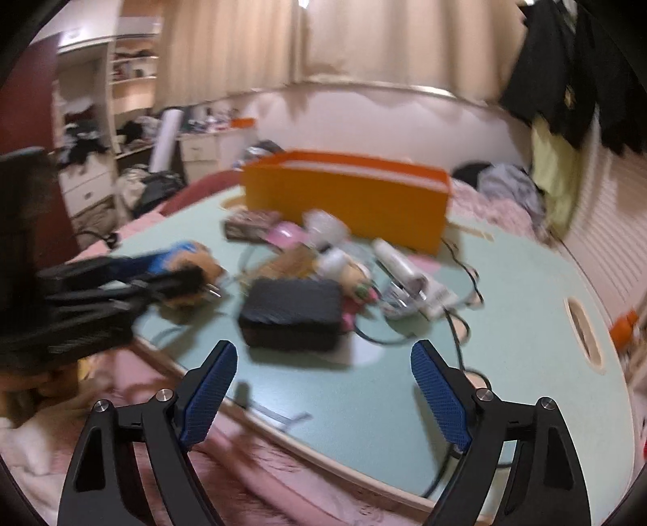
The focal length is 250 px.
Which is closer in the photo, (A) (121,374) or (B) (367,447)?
(B) (367,447)

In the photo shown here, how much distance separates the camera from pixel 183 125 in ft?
5.26

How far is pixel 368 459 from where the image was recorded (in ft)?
0.29

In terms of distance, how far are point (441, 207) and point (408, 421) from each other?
0.18 meters

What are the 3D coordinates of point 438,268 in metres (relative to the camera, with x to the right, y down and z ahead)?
(0.109, -0.006, 0.218)

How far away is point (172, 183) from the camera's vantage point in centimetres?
149.8

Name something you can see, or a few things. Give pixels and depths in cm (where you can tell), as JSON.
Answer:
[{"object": "oval cutout", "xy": [582, 332]}, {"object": "black cable", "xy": [456, 343]}, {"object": "black block", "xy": [291, 316], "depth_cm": 11.8}]

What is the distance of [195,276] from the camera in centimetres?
13.4

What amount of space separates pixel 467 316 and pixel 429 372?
0.10 metres

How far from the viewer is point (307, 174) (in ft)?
0.79

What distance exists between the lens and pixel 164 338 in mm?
138

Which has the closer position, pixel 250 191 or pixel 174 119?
pixel 250 191

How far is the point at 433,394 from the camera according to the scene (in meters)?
0.08

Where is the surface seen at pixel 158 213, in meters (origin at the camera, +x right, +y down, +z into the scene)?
(-0.750, -0.275, 0.921)

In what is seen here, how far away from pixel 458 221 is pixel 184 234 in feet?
1.23

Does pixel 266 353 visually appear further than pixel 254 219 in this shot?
No

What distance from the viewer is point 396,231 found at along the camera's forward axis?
0.24 m

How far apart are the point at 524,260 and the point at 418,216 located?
171 mm
